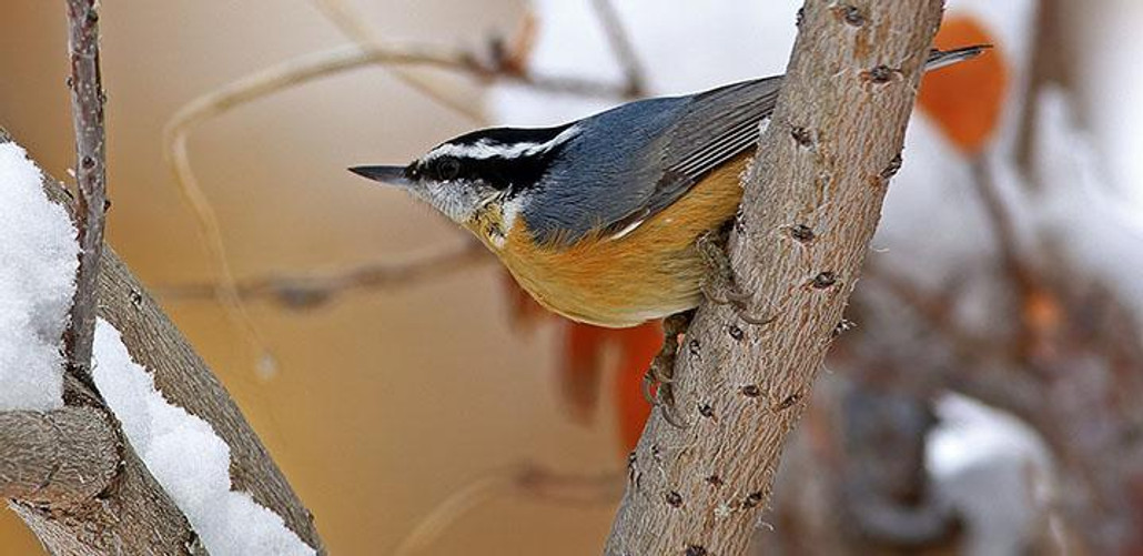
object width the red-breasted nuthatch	3.6 cm
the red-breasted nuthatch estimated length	11.0 cm
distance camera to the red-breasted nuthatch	35.2 cm
